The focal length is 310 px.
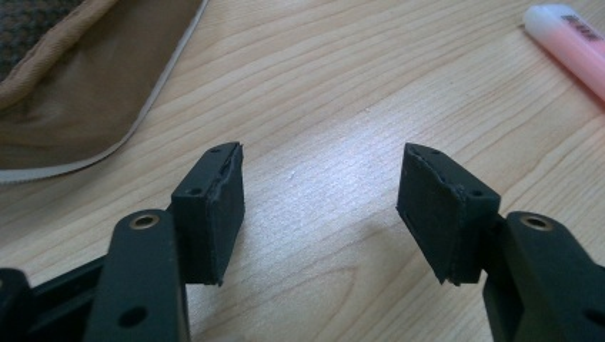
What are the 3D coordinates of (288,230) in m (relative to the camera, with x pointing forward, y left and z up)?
(0.114, 0.005, -0.022)

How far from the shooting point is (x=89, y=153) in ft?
0.360

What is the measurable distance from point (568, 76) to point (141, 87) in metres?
0.223

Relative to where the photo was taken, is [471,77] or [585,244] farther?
[471,77]

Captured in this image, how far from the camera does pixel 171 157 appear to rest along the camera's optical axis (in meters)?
0.124

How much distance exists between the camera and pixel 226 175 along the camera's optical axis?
0.280 feet

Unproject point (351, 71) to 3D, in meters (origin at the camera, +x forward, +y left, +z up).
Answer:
(0.159, -0.025, 0.051)

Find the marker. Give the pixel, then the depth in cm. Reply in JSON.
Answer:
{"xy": [571, 43], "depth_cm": 17.0}

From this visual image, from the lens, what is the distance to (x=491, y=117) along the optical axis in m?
0.152

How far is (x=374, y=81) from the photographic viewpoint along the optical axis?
6.18 inches

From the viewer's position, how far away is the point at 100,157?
0.377 ft

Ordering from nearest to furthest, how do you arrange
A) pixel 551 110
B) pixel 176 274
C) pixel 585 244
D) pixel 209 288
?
1. pixel 176 274
2. pixel 209 288
3. pixel 585 244
4. pixel 551 110

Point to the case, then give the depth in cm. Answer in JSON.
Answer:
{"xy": [77, 93], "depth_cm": 10.2}

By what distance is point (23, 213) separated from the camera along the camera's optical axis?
106 millimetres

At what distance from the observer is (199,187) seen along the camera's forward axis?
7.6 centimetres

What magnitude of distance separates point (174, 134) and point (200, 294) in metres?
0.066

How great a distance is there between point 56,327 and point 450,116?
0.161m

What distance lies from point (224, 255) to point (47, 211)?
2.91 inches

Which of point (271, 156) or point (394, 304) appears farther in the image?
point (271, 156)
